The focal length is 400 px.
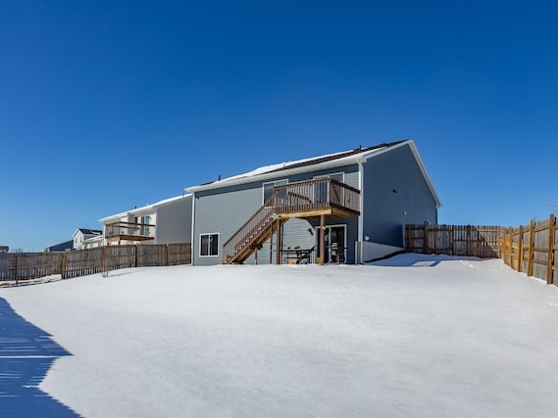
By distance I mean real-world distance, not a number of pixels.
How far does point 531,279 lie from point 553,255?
6.27 ft

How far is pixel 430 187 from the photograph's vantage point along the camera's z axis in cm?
2724

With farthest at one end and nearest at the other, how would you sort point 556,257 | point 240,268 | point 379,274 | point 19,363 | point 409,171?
point 409,171 → point 240,268 → point 379,274 → point 556,257 → point 19,363

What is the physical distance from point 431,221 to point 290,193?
14.0 meters

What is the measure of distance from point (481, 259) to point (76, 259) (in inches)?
882

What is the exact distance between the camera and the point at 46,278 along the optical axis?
23.5m

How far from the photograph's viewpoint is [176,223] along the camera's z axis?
32.3 m

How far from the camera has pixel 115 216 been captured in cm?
3838

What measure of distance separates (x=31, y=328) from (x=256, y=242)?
41.2 feet

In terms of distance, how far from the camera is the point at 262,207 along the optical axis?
1952 cm

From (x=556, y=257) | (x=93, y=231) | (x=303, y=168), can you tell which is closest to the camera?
(x=556, y=257)

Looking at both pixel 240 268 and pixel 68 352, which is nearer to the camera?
pixel 68 352

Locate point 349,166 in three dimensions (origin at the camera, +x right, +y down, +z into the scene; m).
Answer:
(3.32, -1.99, 18.81)

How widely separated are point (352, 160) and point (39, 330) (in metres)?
14.2

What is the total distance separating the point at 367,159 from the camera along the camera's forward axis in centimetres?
1856

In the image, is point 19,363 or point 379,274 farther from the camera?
point 379,274

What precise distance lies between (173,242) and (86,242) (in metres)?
18.5

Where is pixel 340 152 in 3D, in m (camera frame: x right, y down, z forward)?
(3.85, -3.55, 24.96)

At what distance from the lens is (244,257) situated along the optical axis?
802 inches

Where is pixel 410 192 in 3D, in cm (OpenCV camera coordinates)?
(783, -100, 2392)

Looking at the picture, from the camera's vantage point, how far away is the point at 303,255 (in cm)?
1928

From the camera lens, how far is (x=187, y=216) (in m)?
33.1

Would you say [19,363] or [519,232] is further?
[519,232]
